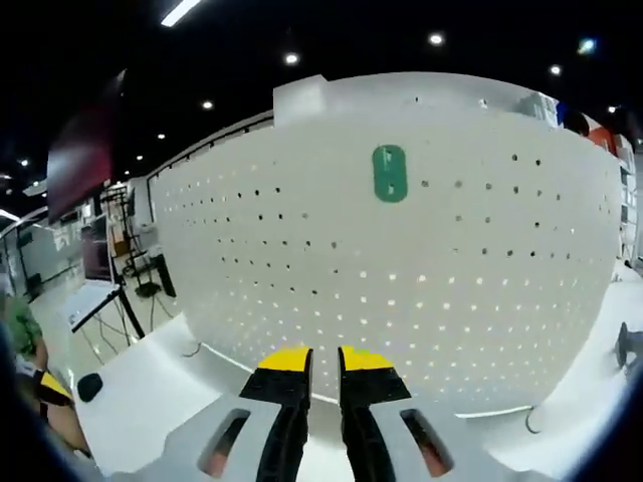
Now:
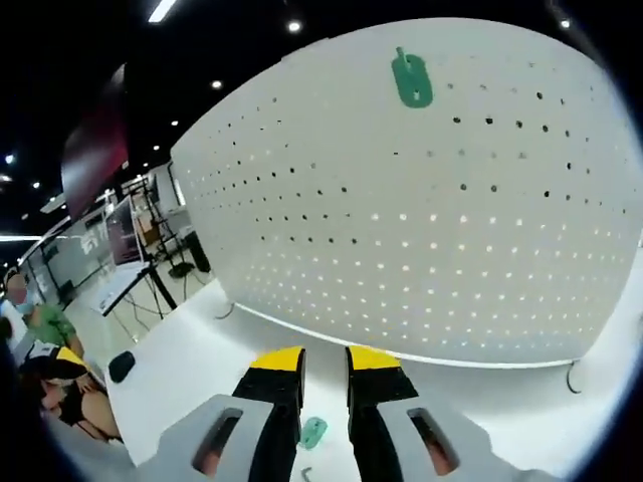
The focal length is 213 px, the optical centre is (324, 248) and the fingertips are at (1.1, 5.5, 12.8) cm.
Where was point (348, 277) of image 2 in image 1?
[328, 329]
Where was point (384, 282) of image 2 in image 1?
[365, 336]
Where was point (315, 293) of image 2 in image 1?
[292, 341]
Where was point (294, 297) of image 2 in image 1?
[268, 342]
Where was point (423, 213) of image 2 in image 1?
[404, 274]
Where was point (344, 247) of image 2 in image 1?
[327, 300]
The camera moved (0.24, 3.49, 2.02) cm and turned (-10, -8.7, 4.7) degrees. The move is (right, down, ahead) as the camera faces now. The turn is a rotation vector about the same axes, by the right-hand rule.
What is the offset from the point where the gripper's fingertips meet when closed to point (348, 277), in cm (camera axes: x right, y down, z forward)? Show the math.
Match in image 1: (328, 329)
Lens distortion: too large to triangulate
Estimated depth ~ 23.1 cm
Right of the camera = (x - centre x) * depth / focal length = (348 - 324) * 23.1 / 213 = 2.6 cm
Down from the camera = (y - centre y) * depth / focal length = (277 - 248) * 23.1 / 213 = 3.1 cm
Offset = (right, down, depth) - fingertips = (2.6, 3.1, 23.1) - (1.1, 5.5, 12.8) = (1.5, -2.4, 10.3) cm
Between the fingers? no
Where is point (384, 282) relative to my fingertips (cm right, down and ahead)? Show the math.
Match in image 1: (365, 336)
Lens distortion: too large to triangulate
Estimated depth ~ 21.0 cm
Right of the camera ~ 6.1 cm
Down from the camera ~ 3.5 cm
Offset = (right, down, depth) - fingertips = (6.1, 3.5, 21.0) - (1.1, 5.5, 12.8) = (5.0, -2.0, 8.2) cm
Between the fingers? no
